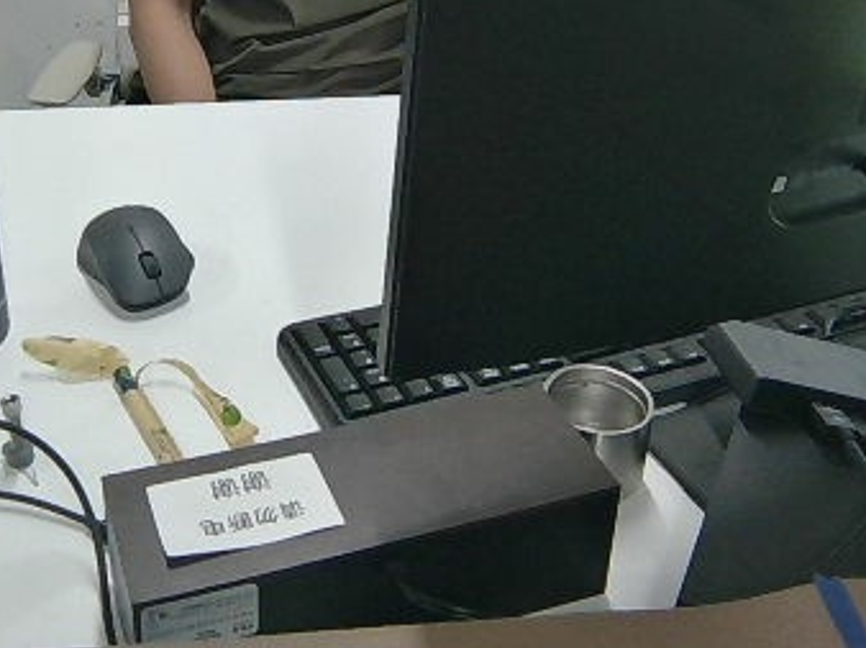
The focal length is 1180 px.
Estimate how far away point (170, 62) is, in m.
1.339
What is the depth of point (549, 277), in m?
0.498
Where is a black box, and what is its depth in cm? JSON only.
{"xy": [477, 503], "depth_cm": 53.3}
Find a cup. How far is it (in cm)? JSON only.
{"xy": [608, 405], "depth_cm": 64.1}
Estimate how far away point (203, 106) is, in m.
1.076
